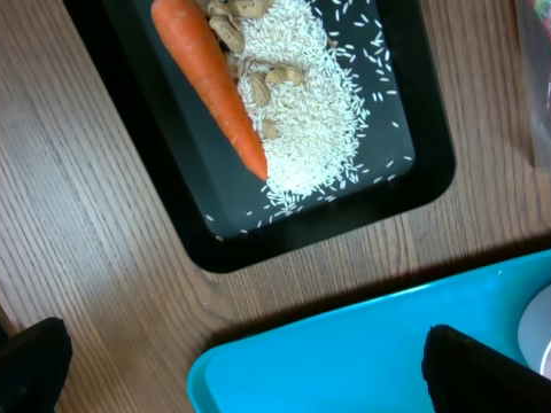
Q1. Which has the lower depth value, the spot at pixel <101, 232> or the spot at pixel <194, 20>?
A1. The spot at pixel <194, 20>

Q2. distance from the spot at pixel <93, 140> to the spot at pixel <101, 232>? Answer in cm.
A2. About 7.5 centimeters

Q3. Depth-wise, how much farther is the spot at pixel <212, 216> than the spot at pixel <140, 34>? Answer in cm.
A3. About 4.3 centimeters

Q4. The spot at pixel <379, 224> — depth? Answer in cm.
A4. About 30.0 centimeters

Q5. Depth reading at the spot at pixel <361, 212>? Answer in cm.
A5. About 27.4 centimeters

